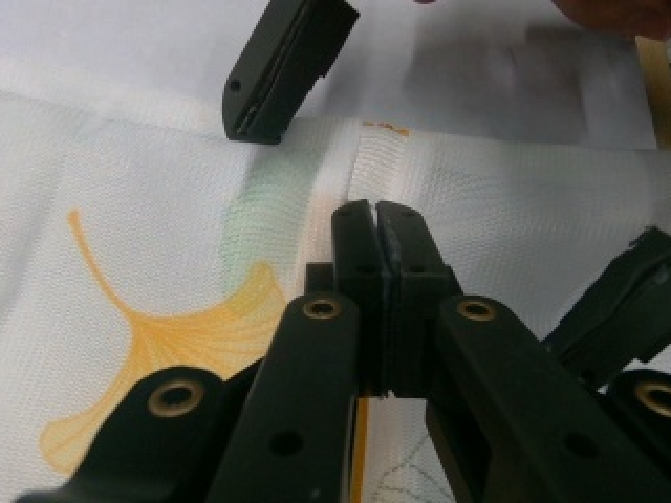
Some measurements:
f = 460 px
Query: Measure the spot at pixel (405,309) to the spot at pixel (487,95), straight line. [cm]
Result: 9.8
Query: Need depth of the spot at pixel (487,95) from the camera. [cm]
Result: 13.9
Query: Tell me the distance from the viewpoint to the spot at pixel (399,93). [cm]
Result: 13.8
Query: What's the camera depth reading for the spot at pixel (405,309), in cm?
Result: 6.8
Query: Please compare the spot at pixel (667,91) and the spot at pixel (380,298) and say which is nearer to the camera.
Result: spot at pixel (380,298)
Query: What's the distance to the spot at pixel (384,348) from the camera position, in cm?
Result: 7.1
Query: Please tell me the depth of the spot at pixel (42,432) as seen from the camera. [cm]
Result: 8.9
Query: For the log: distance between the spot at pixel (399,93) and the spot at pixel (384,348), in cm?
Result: 9.3
